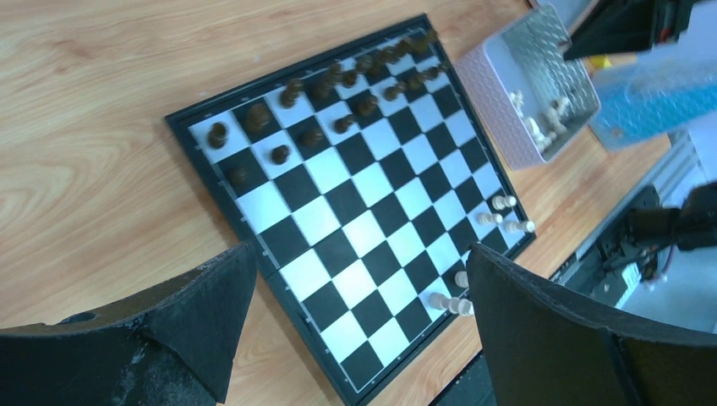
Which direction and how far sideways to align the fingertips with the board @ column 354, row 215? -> Probably 0.9 cm to the left.
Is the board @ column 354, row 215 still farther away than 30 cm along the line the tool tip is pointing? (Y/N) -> N
